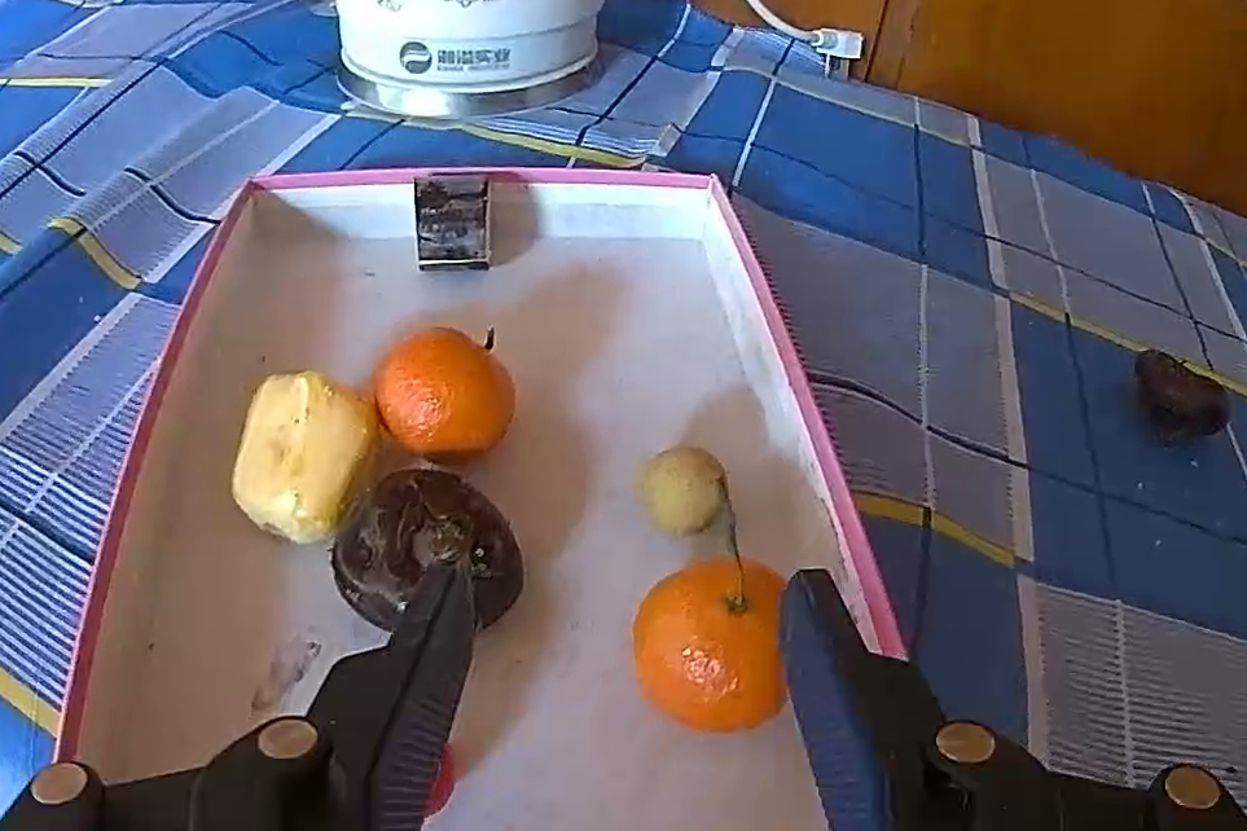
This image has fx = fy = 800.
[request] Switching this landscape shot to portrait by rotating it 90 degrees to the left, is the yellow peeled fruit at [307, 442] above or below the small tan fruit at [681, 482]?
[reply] below
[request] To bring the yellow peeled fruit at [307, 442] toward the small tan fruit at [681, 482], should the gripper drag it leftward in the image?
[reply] no
